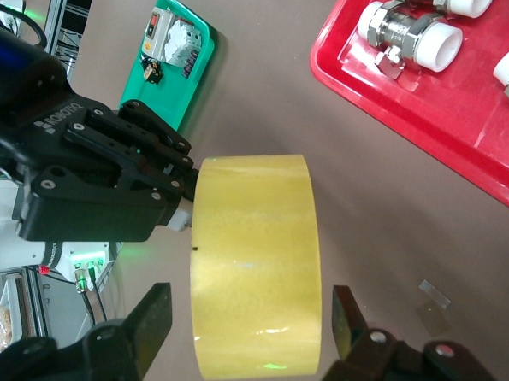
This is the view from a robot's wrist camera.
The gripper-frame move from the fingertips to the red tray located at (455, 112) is 0.192m right, 0.105m up and 0.177m forward.
